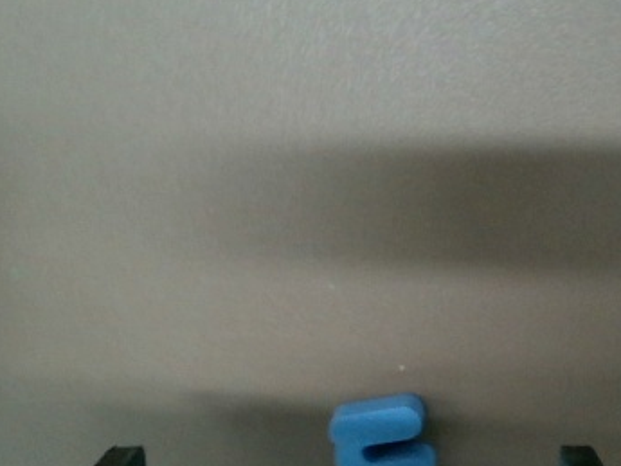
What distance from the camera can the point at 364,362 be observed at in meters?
0.180

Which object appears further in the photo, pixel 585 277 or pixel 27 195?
pixel 27 195

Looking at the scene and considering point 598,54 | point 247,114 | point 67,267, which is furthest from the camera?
point 67,267

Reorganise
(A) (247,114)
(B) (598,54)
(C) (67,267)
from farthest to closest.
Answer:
(C) (67,267) → (A) (247,114) → (B) (598,54)

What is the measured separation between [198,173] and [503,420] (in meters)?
0.099

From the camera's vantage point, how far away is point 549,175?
15.9cm

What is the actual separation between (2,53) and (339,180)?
0.090m

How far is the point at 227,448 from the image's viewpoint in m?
0.194

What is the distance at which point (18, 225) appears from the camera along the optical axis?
0.192 meters

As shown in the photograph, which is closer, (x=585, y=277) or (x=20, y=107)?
(x=585, y=277)

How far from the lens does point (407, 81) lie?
6.35 inches

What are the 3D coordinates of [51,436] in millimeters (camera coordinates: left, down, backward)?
(71, 56, -205)

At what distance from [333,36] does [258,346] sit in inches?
3.18

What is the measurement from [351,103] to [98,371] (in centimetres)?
10.0

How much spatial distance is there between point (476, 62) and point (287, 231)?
62 millimetres

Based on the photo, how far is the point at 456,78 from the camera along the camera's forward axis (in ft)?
0.520

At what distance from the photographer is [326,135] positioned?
168mm

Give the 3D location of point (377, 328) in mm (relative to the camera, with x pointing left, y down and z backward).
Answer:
(-17, 24, -177)

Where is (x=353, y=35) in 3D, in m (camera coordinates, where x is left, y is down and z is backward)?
(-0.010, -0.046, -0.161)

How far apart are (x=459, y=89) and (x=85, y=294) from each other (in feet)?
0.363

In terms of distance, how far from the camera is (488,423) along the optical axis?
0.176 metres

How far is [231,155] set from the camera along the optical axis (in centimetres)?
17.5

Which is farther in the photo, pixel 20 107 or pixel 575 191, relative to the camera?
pixel 20 107
